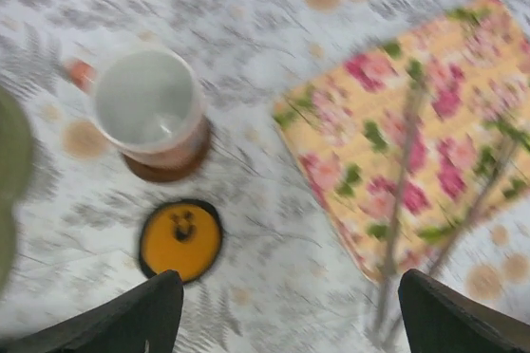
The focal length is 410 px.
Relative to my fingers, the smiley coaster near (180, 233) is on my left.
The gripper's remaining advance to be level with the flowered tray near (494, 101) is 31.3 cm.
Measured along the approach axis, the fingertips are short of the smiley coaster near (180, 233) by 16.7 cm.
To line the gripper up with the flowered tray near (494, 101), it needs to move 22.2 cm right.
